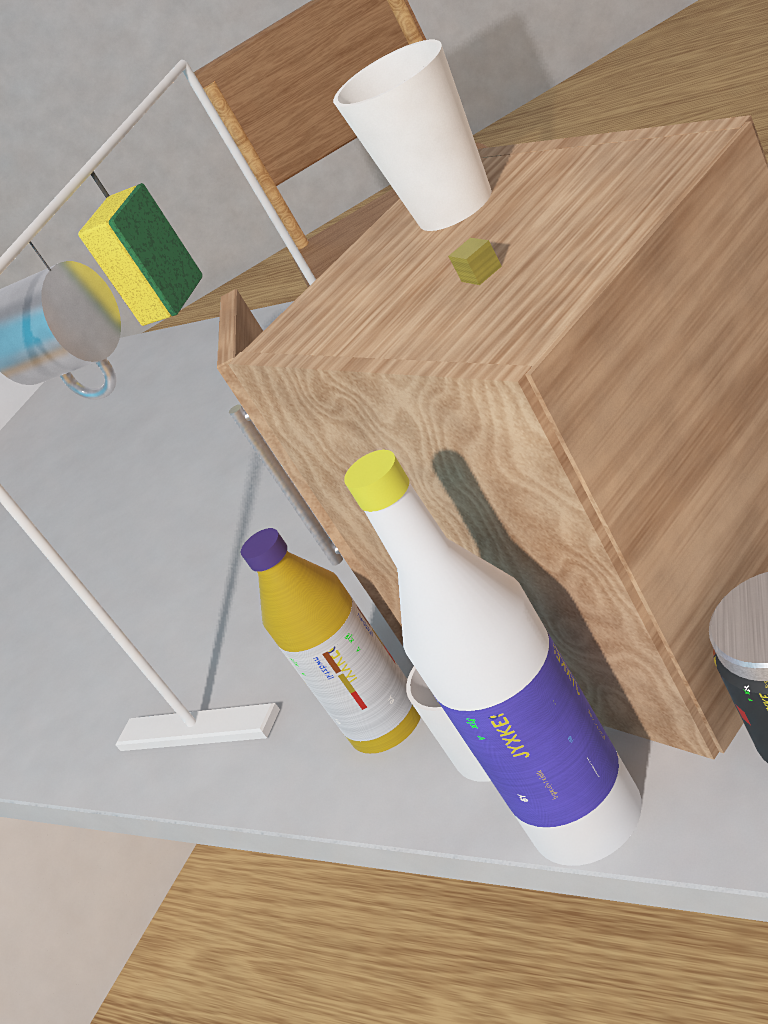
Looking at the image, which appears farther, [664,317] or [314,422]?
[314,422]

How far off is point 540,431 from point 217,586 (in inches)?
25.31

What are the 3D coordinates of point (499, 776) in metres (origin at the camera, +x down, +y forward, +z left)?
(0.157, 0.777, -0.069)

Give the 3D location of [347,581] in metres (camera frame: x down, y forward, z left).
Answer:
(0.062, 1.170, 0.033)

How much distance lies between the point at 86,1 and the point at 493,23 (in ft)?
3.827

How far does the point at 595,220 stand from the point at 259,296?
3125 millimetres

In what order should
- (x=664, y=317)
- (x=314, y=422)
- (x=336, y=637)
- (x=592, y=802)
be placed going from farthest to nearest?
(x=336, y=637), (x=314, y=422), (x=592, y=802), (x=664, y=317)

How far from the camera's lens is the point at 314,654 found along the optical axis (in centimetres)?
92.1

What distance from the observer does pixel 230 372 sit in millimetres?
869

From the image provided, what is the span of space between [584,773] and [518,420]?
0.225 meters

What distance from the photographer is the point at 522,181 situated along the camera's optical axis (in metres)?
0.857

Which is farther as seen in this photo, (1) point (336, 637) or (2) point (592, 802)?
(1) point (336, 637)

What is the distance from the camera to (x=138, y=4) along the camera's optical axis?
11.821ft

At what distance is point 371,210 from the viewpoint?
2.583m

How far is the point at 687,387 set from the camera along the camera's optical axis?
0.755 m

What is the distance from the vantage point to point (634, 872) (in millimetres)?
790

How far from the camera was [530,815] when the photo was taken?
0.793 metres
